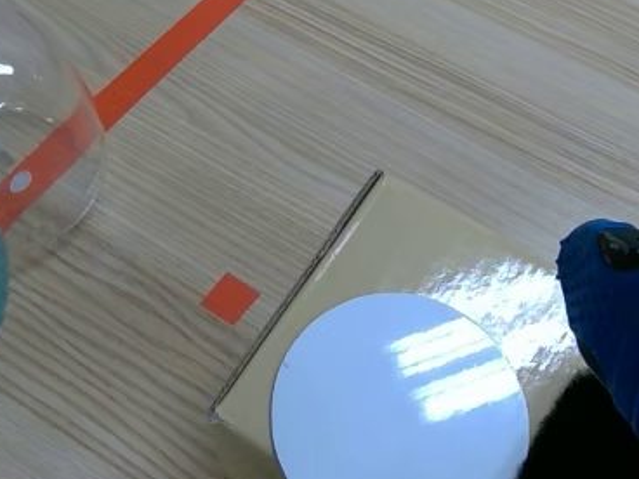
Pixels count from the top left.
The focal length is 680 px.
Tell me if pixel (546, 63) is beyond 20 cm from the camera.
yes

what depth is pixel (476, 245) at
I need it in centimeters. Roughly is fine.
21 cm

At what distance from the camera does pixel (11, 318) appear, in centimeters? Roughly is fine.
30 cm

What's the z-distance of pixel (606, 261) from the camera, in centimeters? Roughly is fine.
10 cm

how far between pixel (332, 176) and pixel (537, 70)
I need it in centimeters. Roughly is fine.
15 cm

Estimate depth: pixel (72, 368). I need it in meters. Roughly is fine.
0.29 m

